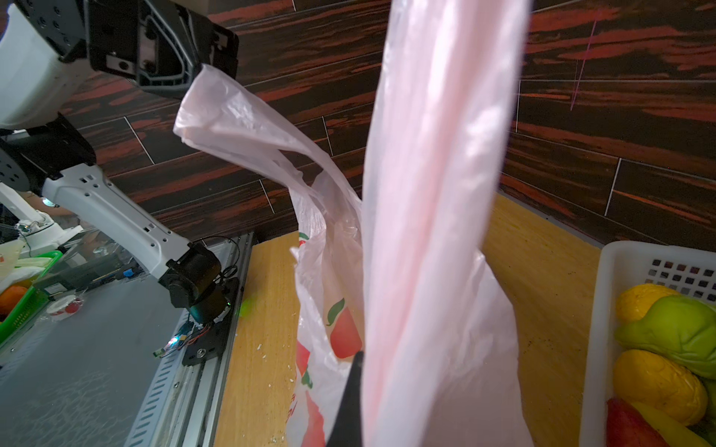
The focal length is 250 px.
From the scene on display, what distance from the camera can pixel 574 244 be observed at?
48.9 cm

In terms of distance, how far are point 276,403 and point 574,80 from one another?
0.710 meters

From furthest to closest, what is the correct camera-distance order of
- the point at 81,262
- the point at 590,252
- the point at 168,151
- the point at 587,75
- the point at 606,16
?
1. the point at 81,262
2. the point at 168,151
3. the point at 590,252
4. the point at 587,75
5. the point at 606,16

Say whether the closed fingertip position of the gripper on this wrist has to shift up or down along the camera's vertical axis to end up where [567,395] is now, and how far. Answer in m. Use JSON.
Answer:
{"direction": "down", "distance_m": 0.147}

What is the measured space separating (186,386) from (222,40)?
48.6 cm

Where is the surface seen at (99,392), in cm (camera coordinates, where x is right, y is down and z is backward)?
(-46.7, 28.2, -43.8)

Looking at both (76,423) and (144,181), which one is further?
(144,181)

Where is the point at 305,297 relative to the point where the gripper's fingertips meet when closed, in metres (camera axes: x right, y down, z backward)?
(-0.045, 0.004, -0.095)

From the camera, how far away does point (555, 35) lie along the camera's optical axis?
0.459 meters

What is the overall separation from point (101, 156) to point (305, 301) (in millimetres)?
770

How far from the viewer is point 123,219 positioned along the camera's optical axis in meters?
0.397

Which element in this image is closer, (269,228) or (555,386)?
(555,386)

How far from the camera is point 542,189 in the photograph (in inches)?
23.36

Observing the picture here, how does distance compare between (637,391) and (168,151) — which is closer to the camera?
(637,391)

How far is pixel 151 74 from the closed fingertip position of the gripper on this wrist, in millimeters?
255

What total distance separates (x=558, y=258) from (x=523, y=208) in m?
0.178

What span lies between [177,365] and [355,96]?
0.708 meters

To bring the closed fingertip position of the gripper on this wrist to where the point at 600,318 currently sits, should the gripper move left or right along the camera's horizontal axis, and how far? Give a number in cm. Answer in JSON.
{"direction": "right", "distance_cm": 24.6}

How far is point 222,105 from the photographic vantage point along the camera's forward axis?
0.179 metres

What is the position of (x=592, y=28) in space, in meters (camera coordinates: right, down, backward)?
(0.364, -0.291, -0.403)

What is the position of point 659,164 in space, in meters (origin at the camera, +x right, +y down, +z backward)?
(0.440, -0.079, -0.374)

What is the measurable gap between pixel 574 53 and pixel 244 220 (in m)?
0.867

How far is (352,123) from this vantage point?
0.746 meters

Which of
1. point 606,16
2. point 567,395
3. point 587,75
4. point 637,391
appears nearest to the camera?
point 637,391

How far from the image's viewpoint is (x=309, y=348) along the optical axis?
0.183 metres

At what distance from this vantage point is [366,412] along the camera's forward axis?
0.066m

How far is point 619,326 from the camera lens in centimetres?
30.2
